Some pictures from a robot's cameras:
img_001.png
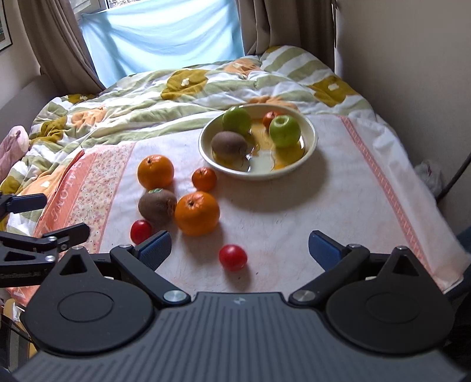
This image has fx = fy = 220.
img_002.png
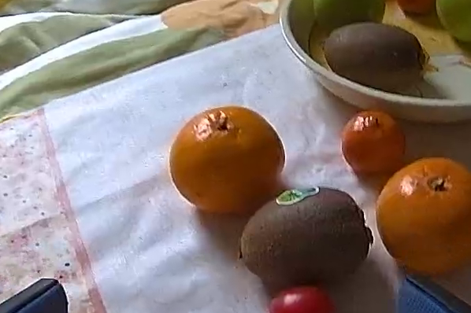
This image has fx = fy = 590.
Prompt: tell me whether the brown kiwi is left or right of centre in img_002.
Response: Right.

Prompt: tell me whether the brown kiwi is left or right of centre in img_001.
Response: Left.

